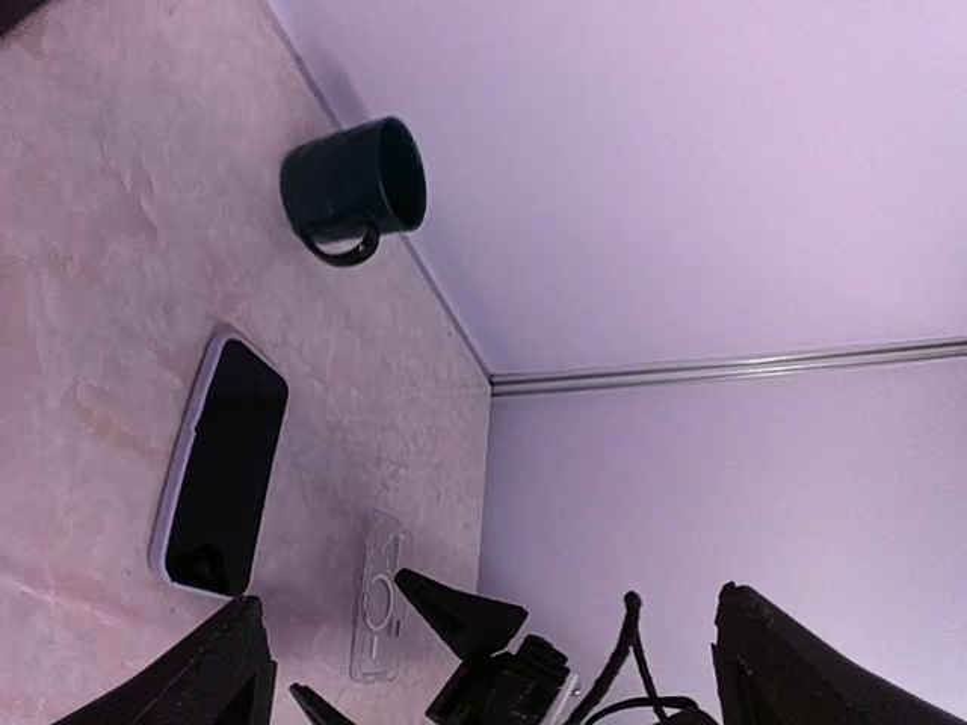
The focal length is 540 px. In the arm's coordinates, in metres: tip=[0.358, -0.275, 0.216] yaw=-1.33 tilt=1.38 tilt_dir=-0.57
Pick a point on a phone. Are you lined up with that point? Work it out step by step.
Phone: pixel (216, 484)
Where the gripper would land if it went straight down: (1, 535)
Error right in the image ≈ 0.126 m
Error up in the image ≈ 0.037 m
Image right, in the arm's axes = (cos(yaw), sin(yaw)) = (cos(-1.33), sin(-1.33)) = (0.238, -0.971)
Image up, in the arm's axes = (-sin(yaw), cos(yaw)) = (0.971, 0.238)
Move = error right × image right + error up × image up = 0.126 × (0.238, -0.971) + 0.037 × (0.971, 0.238) = (0.066, -0.114) m
Goal = tip + move = (0.358, -0.275) + (0.066, -0.114) = (0.424, -0.389) m
Distance to move = √(0.066² + (-0.114)²) = 0.132 m
Lined up (within 0.02 m)? 0.132 ≥ 0.02, so no
